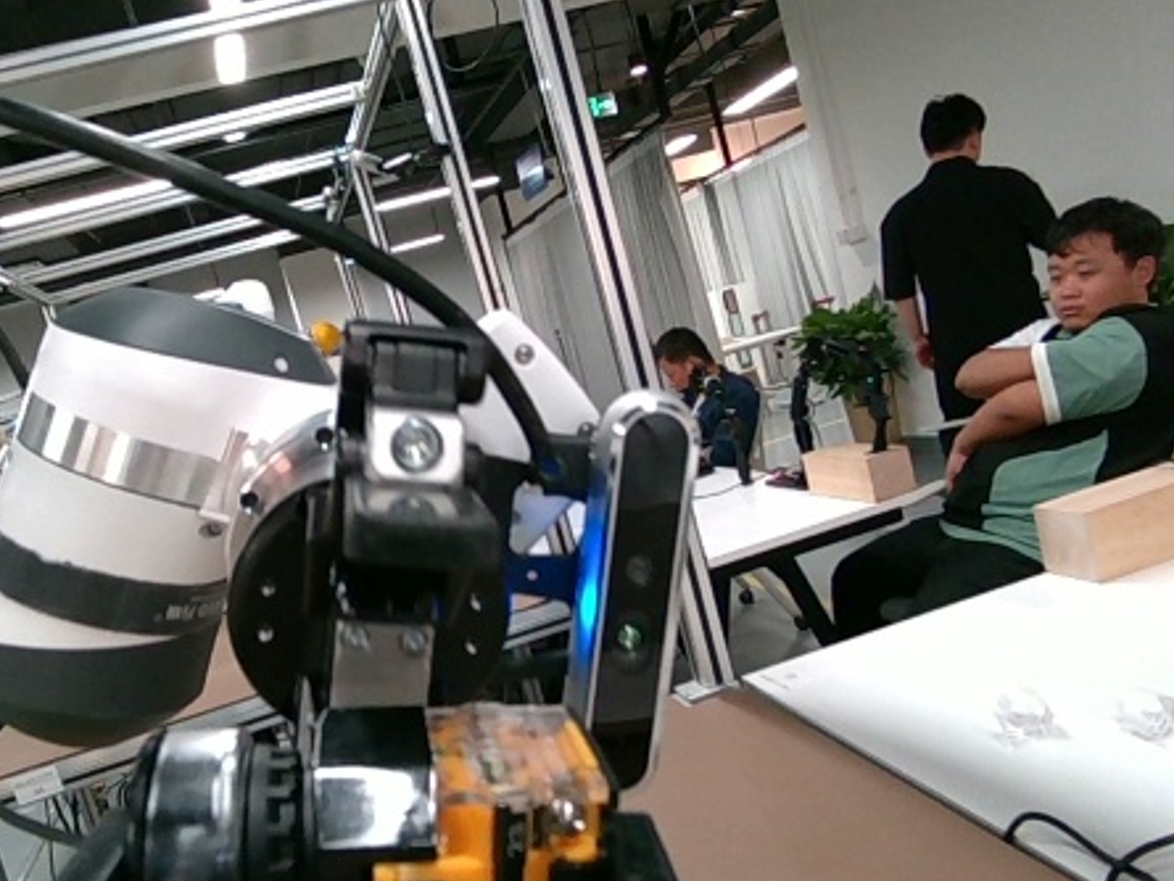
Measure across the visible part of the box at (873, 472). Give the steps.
True span ≈ 24.0 cm
Endpoints: (805, 472), (914, 472)
Apparent span = 914 - 805 = 109 px
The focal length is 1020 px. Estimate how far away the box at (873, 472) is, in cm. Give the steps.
Distance from the camera = focal length · true span / apparent span = 1020 · 24.0 / 109 = 224.6 cm
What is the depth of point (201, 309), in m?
0.356
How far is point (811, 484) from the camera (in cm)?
228.1
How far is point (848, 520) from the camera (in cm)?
201.0
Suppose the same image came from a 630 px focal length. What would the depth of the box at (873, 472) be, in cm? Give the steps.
Distance from the camera = focal length · true span / apparent span = 630 · 24.0 / 109 = 138.7 cm
